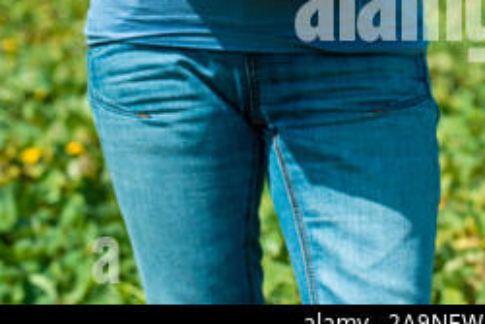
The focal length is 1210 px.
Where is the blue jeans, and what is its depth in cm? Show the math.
Position in the image: (282, 140)
Opposite edges: (99, 132), (437, 202)
Size in the image = √((437 − 99)² + (202 − 132)²) = 345 px
Real size ≈ 37.6 cm
Depth = focal length × real size / size in the image = 1210 × 37.6 / 345 = 131.9 cm
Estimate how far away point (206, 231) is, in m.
1.353
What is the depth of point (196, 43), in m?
1.302
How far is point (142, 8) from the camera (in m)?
1.310
